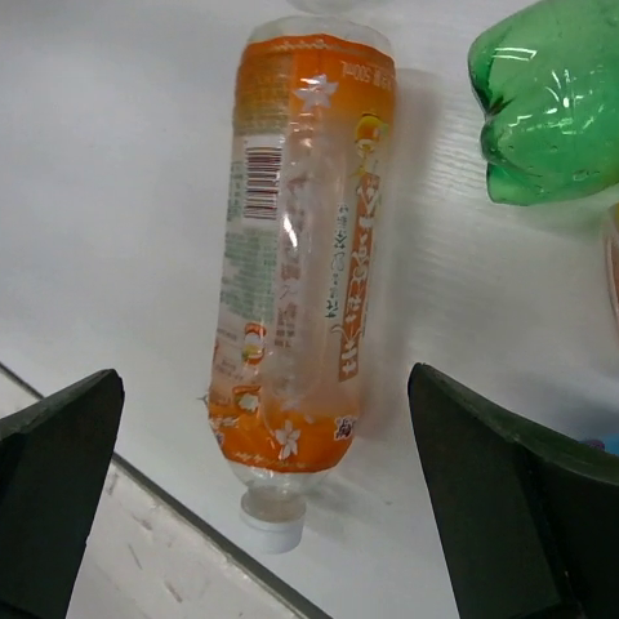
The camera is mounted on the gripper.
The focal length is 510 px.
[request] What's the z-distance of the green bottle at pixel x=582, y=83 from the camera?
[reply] Depth: 138 millimetres.
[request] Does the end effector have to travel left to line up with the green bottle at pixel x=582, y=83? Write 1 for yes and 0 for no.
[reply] 0
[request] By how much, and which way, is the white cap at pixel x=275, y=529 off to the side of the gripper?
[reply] Just about 2 millimetres to the right.
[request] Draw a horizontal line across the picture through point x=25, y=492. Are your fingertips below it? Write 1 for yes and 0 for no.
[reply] 0.
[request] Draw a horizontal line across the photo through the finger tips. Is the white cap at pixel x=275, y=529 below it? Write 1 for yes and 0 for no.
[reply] 1.
